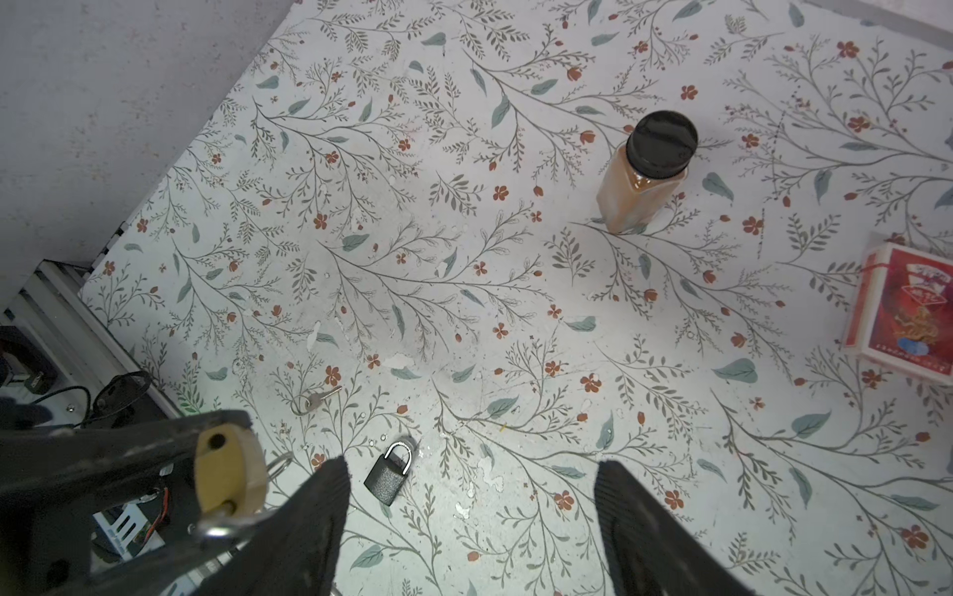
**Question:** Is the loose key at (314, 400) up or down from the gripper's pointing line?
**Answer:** down

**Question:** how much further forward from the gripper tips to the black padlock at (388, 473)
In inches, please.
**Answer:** 5.5

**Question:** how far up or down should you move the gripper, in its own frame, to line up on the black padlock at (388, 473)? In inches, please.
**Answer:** down 7.4

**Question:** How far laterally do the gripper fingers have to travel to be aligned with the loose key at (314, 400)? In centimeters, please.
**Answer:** left 16.0

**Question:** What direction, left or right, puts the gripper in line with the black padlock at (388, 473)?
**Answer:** left

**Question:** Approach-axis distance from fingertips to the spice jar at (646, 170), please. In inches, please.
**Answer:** 7.1

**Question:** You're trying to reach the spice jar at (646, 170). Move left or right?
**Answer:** right

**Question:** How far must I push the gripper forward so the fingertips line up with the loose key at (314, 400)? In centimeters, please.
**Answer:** 19.7

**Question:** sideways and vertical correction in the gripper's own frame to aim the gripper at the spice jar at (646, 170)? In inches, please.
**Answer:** right 4.9 / up 2.1

